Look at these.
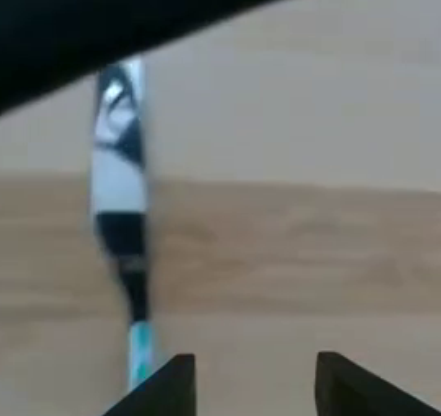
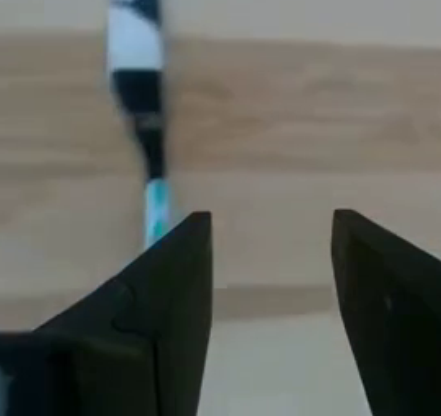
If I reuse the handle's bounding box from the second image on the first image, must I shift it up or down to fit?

Down

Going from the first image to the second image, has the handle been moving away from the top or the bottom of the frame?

The bottom

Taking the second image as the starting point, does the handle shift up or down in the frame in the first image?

Down

